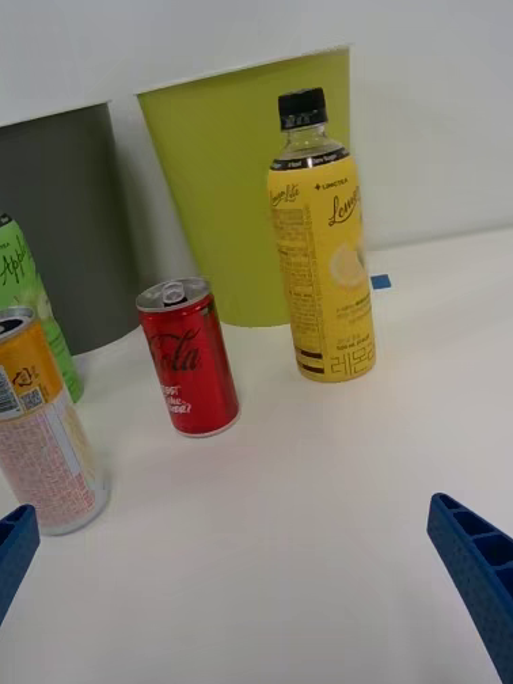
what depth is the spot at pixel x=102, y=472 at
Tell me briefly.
Somewhere near 37.0 centimeters.
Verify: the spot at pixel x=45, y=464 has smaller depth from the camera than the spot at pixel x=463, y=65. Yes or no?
Yes.
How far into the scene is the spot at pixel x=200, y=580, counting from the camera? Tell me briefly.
The spot at pixel x=200, y=580 sits about 27.3 centimeters away.
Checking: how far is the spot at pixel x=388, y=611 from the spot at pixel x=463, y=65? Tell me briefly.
About 55.8 centimeters.
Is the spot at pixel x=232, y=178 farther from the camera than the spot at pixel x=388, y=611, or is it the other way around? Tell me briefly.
The spot at pixel x=232, y=178 is deeper.
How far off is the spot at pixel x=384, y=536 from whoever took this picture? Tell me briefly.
Close to 27.9 centimeters.
